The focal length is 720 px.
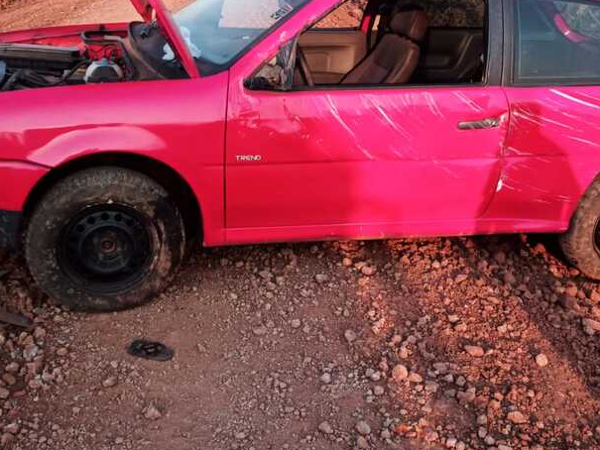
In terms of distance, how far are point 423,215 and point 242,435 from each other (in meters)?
1.55

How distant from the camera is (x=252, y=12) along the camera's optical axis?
3.96 meters

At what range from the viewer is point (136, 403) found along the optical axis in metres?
3.19

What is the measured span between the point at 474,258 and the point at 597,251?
722 mm

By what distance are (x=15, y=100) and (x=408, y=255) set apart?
7.88 feet

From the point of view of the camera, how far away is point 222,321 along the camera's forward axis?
148 inches

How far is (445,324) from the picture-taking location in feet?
12.6

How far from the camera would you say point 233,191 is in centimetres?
361

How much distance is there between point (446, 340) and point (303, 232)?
3.04ft

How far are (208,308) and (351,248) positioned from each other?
1.06 meters

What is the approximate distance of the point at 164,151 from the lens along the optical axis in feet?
11.3

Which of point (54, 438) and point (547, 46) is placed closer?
point (54, 438)

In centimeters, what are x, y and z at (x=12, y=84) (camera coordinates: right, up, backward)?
(-153, 75, -381)

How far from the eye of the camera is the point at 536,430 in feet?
10.4

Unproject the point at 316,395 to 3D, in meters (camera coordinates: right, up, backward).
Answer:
(0.08, -0.77, -3.29)

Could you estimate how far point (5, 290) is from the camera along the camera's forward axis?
3.85 m

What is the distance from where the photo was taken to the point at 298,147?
355 centimetres

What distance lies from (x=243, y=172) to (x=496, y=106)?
53.6 inches

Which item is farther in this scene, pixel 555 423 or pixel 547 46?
pixel 547 46

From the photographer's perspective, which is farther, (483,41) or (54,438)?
(483,41)

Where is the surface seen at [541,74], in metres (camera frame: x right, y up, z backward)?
(1.30, 0.81, -3.76)
